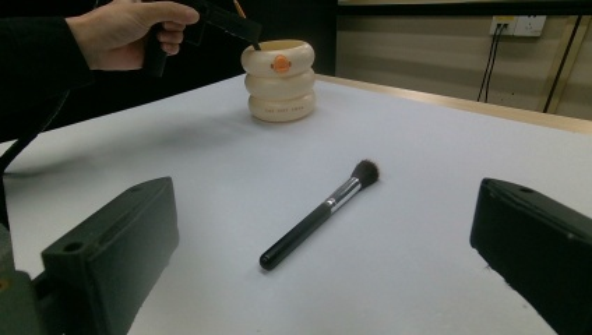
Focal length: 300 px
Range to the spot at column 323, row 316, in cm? It's roughly 18.0 cm from the lens.
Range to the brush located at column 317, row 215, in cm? It's roughly 24.3 cm from the lens.
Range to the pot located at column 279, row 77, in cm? It's roughly 39.7 cm from the lens.
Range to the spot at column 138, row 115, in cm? It's roughly 51.9 cm from the lens.
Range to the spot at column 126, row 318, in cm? It's roughly 6.6 cm from the lens.
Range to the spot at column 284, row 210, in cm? It's roughly 26.8 cm from the lens.
